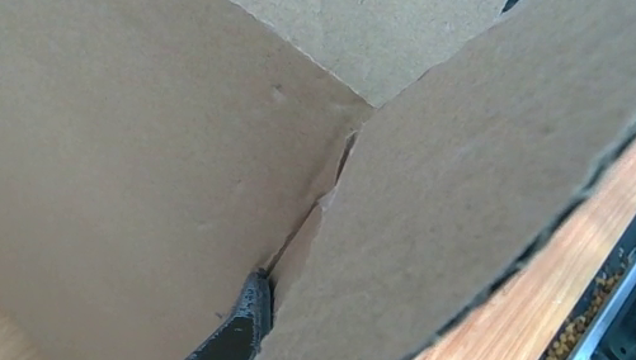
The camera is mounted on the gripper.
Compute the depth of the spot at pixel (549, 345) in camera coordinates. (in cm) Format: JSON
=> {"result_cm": 45.5}
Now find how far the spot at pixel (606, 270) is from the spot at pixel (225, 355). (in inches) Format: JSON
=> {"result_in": 20.9}
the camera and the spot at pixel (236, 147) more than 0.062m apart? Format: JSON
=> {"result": true}
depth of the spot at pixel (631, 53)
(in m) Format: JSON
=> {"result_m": 0.053}
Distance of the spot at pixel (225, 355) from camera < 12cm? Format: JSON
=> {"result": true}
